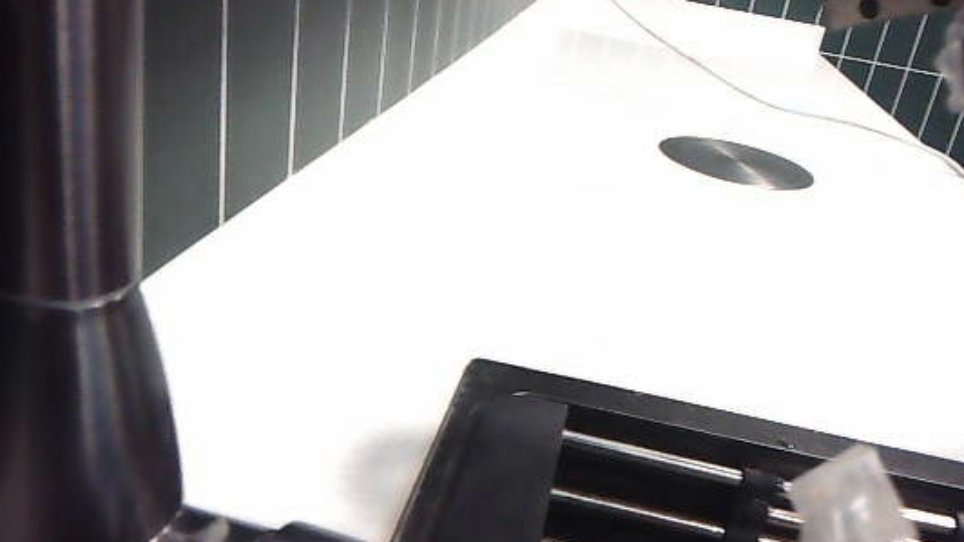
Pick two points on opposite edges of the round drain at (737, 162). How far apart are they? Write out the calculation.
Actual size ~ 16.7 cm
Endpoints: (659, 147), (812, 178)
Size in the image = sqrt((812 - 659)**2 + (178 - 147)**2) = 156 px
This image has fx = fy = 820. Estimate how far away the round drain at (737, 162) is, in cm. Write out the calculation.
Distance from the camera = focal length * actual size / size in the image = 820 * 16.7 / 156 = 87.8 cm
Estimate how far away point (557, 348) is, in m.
0.454
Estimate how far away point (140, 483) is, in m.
0.158
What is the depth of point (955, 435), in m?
0.451
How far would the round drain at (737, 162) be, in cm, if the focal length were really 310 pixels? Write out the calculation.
Distance from the camera = focal length * actual size / size in the image = 310 * 16.7 / 156 = 33.2 cm
